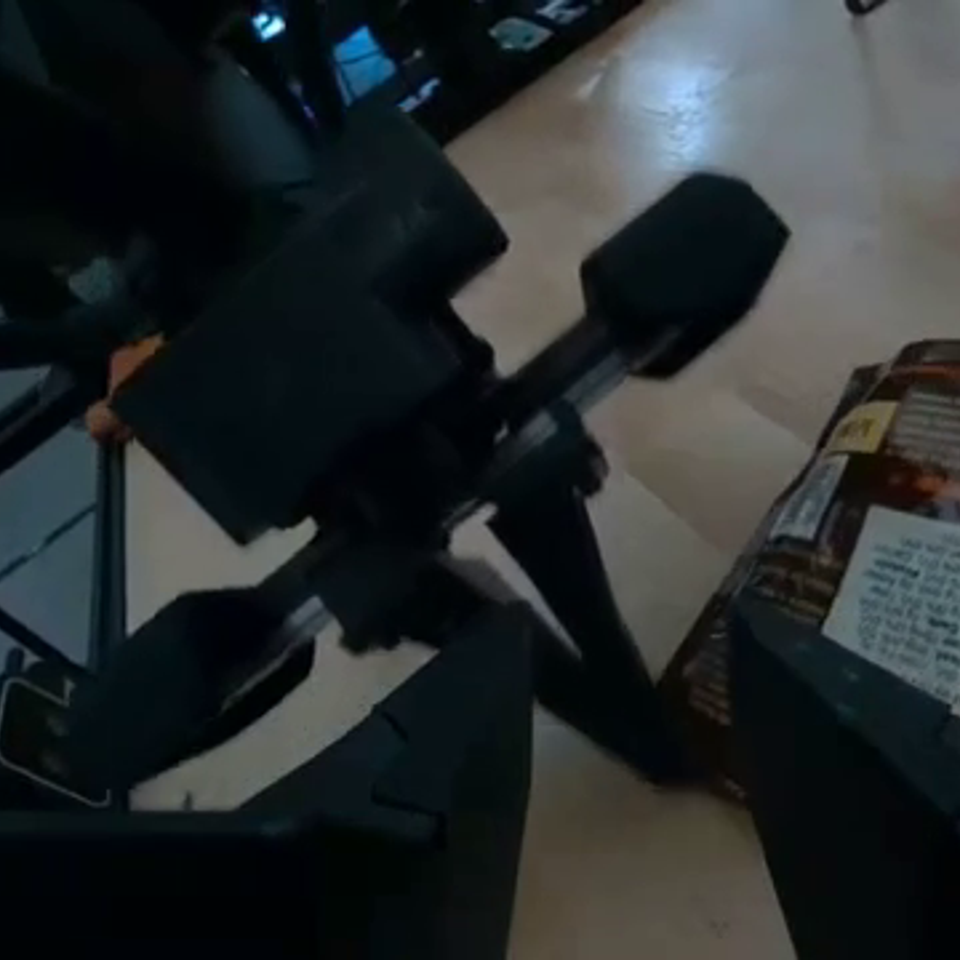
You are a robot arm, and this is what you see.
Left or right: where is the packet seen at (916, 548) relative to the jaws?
right
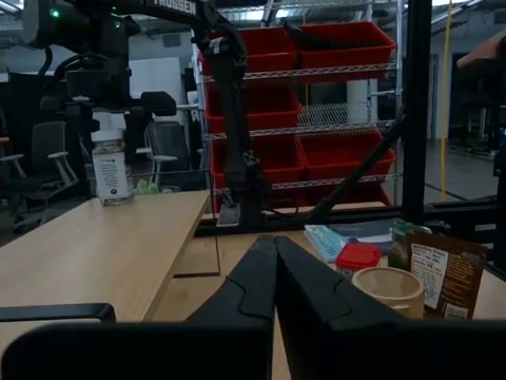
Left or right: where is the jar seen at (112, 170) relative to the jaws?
left
